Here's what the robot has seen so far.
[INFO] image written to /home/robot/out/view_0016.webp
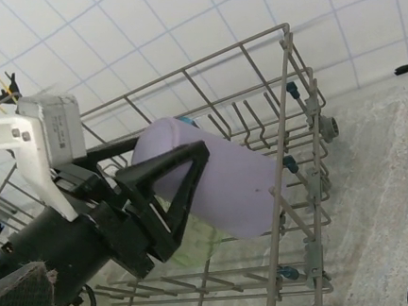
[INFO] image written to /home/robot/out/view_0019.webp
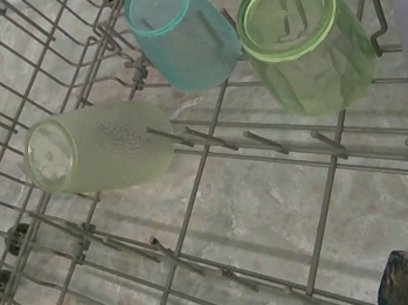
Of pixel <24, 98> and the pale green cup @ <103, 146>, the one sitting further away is pixel <24, 98>.
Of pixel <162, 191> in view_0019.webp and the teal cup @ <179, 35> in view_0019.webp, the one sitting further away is pixel <162, 191> in view_0019.webp.
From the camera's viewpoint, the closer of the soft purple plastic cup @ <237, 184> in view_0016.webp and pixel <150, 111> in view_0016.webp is the soft purple plastic cup @ <237, 184> in view_0016.webp.
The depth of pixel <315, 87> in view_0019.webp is 0.315 m.
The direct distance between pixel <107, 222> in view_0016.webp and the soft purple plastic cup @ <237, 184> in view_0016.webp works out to 0.121 m.
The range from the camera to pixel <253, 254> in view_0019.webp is 0.383 m.
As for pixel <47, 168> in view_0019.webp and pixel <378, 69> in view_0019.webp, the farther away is pixel <378, 69> in view_0019.webp.
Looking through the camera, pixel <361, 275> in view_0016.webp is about 0.353 m away.
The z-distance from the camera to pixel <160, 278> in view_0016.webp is 0.488 m.
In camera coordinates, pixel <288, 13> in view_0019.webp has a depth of 0.297 m.
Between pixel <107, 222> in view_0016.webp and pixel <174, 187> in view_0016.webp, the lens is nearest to pixel <107, 222> in view_0016.webp.
